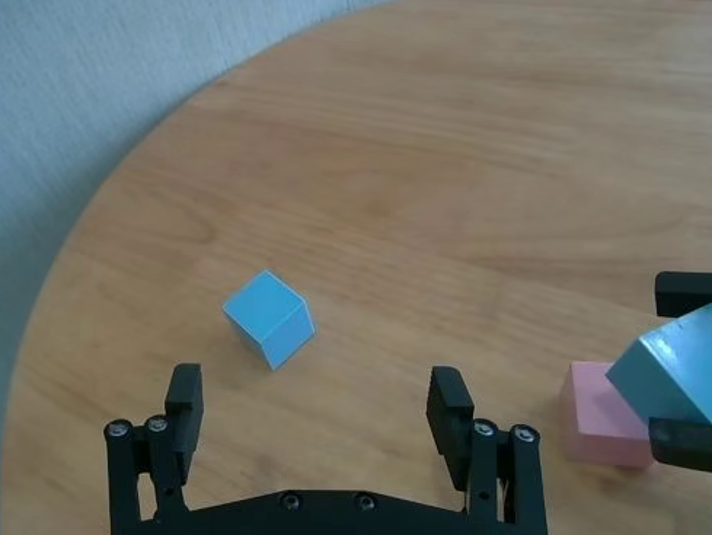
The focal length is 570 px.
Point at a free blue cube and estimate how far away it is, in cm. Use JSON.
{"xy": [268, 317], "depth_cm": 27.3}
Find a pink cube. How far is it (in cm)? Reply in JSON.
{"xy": [603, 416], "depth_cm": 21.2}
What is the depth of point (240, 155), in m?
0.40
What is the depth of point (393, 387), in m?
0.27
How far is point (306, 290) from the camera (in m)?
0.32
